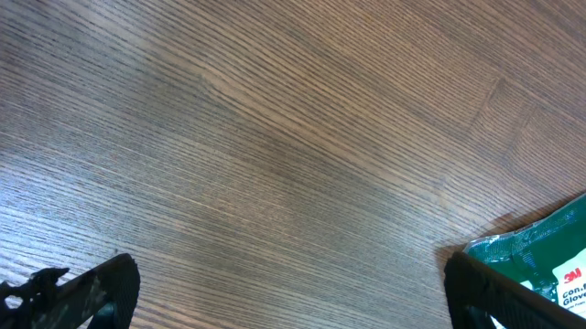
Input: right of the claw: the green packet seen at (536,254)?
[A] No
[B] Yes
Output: B
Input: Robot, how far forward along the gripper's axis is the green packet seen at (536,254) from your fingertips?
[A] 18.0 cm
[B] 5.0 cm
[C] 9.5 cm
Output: C
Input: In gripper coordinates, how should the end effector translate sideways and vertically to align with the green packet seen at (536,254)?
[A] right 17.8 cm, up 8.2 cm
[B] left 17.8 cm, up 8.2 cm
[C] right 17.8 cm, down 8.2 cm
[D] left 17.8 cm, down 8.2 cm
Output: C
